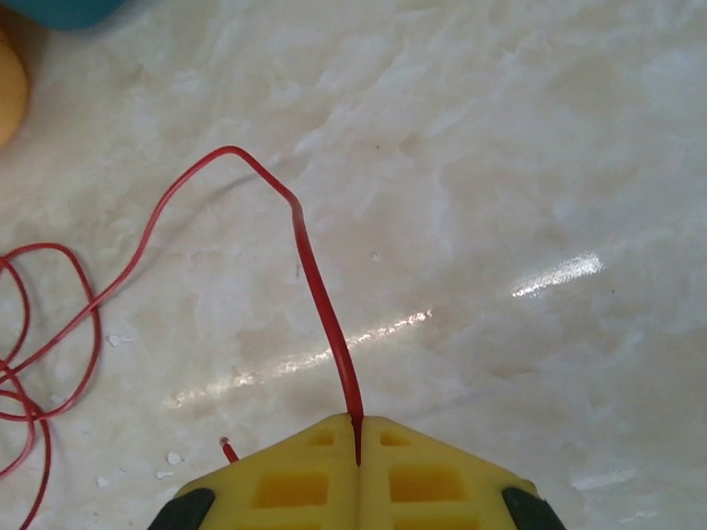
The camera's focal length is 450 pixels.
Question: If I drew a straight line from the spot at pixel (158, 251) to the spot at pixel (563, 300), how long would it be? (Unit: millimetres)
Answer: about 208 millimetres

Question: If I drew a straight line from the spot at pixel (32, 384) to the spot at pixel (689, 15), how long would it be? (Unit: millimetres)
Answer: about 385 millimetres

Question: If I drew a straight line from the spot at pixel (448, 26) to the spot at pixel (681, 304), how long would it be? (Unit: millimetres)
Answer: about 166 millimetres

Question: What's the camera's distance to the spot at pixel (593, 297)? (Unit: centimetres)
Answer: about 19.6 centimetres

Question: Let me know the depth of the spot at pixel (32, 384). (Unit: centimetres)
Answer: about 25.9 centimetres

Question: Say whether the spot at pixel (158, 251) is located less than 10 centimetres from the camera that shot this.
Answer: no

